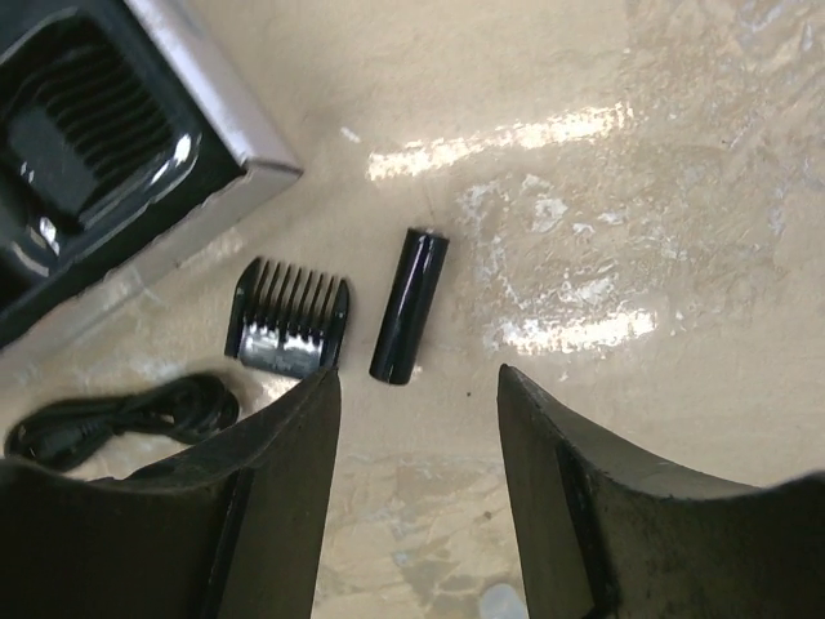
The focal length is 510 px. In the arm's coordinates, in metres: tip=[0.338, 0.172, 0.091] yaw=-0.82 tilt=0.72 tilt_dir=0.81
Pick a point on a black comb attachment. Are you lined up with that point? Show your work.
Black comb attachment: at (290, 310)
Where the gripper would land if lowered vertically: (429, 330)
Offset right in the picture ≈ -0.060 m
Offset up in the picture ≈ 0.011 m
Picture right, in the arm's axes = (cos(yaw), sin(yaw)) = (cos(-0.82), sin(-0.82)) = (0.682, -0.731)
Picture up, in the arm's axes = (-sin(yaw), cos(yaw)) = (0.731, 0.682)
Move = offset right × picture right + offset up × picture up = -0.060 × (0.682, -0.731) + 0.011 × (0.731, 0.682) = (-0.033, 0.051) m
Goal = tip + move = (0.338, 0.172) + (-0.033, 0.051) = (0.305, 0.223) m
Length of the move = √((-0.033)² + 0.051²) = 0.061 m
Lined up (within 0.02 m)? 0.061 ≥ 0.02, so no
